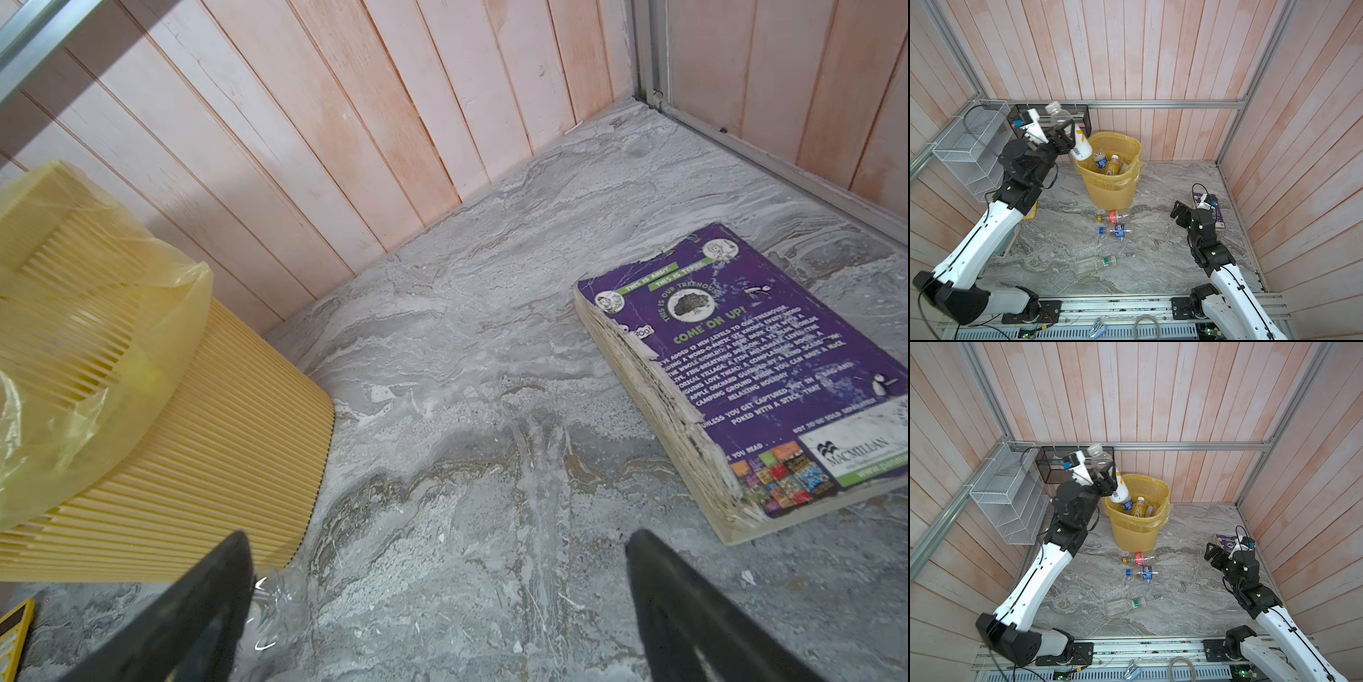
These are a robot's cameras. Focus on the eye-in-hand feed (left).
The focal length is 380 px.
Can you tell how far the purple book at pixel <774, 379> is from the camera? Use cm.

Around 24.5cm.

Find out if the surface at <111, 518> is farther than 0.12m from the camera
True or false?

True.

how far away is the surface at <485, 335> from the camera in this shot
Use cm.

Around 39.7cm.

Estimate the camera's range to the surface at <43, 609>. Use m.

Around 0.498m.

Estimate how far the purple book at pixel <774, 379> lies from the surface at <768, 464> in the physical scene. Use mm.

Around 52mm.

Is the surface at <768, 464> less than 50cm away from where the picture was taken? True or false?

True.

